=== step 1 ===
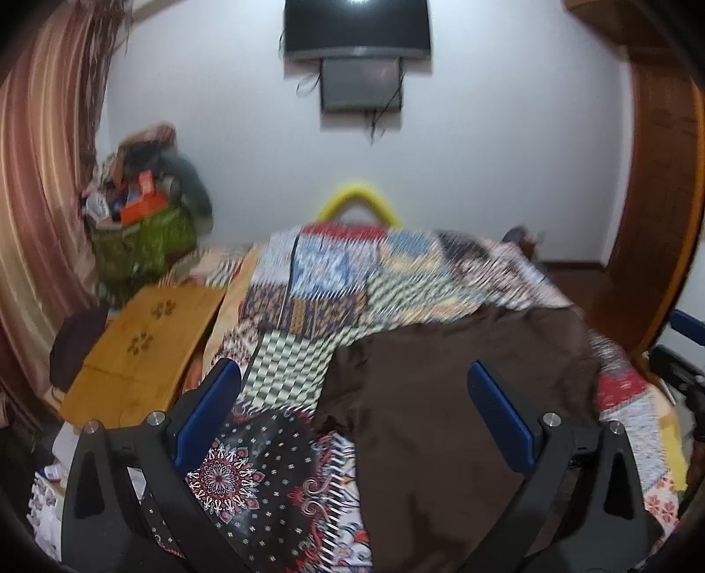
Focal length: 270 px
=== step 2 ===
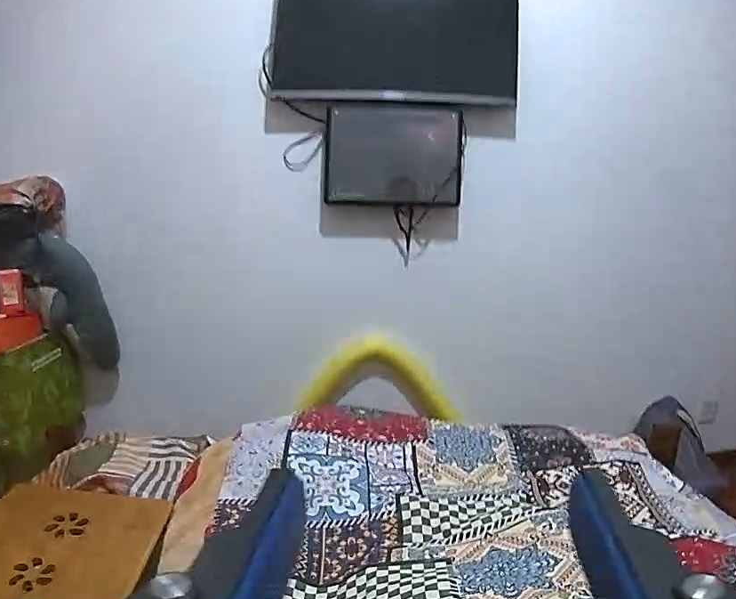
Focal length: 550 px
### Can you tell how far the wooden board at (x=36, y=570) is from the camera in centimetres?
61.3

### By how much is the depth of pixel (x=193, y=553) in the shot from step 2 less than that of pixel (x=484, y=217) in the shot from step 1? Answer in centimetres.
83.2

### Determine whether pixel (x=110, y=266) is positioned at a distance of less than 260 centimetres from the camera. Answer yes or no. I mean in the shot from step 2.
Yes.

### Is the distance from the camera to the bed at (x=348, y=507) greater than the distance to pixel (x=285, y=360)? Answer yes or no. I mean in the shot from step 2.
No.

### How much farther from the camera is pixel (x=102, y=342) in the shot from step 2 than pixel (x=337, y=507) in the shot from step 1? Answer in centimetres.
140.5

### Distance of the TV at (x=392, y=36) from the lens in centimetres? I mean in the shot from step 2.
149.3

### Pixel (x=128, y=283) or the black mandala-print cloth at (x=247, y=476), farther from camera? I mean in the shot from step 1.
pixel (x=128, y=283)

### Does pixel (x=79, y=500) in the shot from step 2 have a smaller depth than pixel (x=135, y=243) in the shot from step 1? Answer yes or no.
Yes.

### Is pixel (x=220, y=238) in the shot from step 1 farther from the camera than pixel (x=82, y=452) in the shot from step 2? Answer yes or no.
Yes.

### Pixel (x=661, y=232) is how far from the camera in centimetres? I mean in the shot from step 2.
167.2

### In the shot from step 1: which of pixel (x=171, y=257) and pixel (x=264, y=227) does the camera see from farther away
pixel (x=264, y=227)

